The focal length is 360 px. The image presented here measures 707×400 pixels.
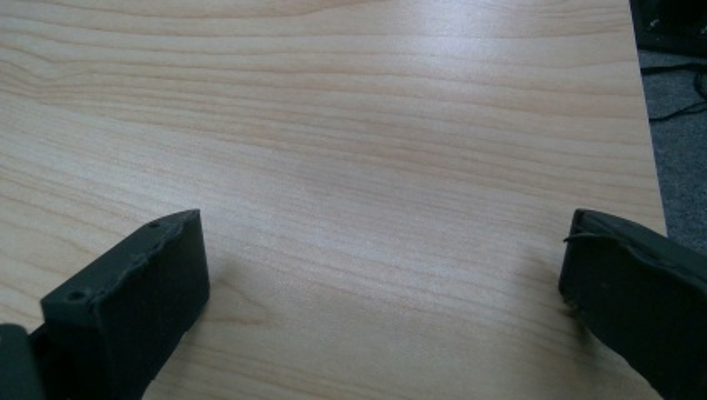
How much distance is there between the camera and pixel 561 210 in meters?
0.105

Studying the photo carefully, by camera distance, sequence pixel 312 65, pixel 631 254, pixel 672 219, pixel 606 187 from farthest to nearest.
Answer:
pixel 672 219 > pixel 312 65 > pixel 606 187 > pixel 631 254

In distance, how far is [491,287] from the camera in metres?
0.095

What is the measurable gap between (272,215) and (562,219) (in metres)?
0.083

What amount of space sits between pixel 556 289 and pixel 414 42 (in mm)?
98

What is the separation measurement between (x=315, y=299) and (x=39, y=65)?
13.5cm

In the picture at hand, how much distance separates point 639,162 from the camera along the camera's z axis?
0.112 metres

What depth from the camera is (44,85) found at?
0.419 feet

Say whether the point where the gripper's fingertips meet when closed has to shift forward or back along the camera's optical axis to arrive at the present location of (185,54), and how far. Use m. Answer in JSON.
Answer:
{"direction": "forward", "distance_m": 0.022}

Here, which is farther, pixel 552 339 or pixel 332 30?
pixel 332 30

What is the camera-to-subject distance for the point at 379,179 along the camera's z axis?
11.0 cm

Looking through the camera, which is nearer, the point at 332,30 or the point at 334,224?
the point at 334,224

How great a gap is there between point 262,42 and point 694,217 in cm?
104.5

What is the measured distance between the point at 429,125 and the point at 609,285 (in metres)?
0.068

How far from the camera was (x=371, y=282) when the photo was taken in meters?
0.096

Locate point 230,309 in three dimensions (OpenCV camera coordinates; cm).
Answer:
(-3.1, 2.8, 9.3)

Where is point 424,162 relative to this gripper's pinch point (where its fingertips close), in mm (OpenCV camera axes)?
(13, -20, 0)

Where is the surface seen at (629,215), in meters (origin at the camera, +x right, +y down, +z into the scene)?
(0.081, 0.004, 0.104)

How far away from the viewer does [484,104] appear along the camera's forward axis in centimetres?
12.3

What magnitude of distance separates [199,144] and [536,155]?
10.7 centimetres

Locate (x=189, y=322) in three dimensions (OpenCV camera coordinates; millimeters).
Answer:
(-35, 26, 77)

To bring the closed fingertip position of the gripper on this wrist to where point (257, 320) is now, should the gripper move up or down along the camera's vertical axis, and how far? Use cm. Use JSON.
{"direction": "down", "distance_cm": 2.2}

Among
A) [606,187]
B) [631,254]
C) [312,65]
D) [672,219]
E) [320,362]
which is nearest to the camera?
[631,254]

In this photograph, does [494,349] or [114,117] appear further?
[114,117]

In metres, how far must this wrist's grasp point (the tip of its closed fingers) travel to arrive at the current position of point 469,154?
0.036

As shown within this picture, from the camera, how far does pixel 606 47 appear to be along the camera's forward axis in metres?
0.135

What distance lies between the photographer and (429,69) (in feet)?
0.427
